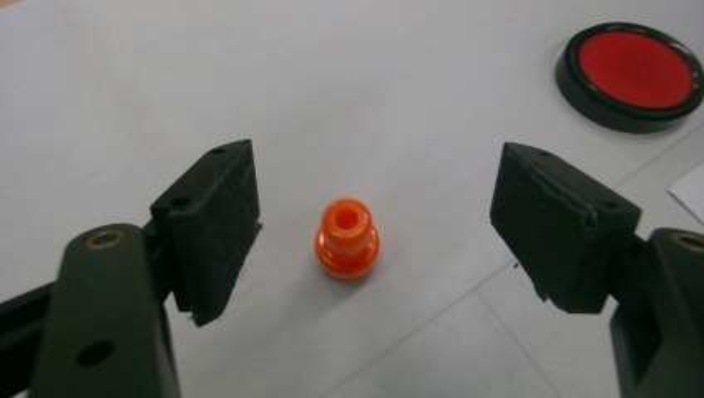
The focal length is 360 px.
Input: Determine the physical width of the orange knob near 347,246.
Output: 2.4 centimeters
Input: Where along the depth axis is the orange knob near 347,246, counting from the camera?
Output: 12.3 centimeters
